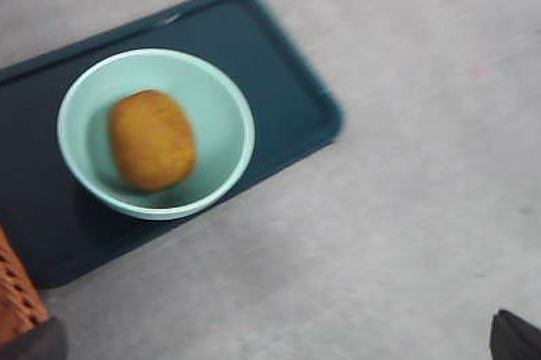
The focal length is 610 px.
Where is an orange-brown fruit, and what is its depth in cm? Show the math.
Location: (151, 140)
Edge pixels: (136, 93), (167, 187)
Span in the image = √((167 - 136)² + (187 - 93)²) = 99 px
True span ≈ 6.7 cm
Depth = focal length · true span / span in the image = 610 · 6.7 / 99 = 41.3 cm
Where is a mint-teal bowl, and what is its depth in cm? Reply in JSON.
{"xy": [217, 123], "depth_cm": 43.5}
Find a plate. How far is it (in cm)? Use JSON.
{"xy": [271, 76], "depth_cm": 49.7}
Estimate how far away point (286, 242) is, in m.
0.444
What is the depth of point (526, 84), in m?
0.552
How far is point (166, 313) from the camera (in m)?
0.406
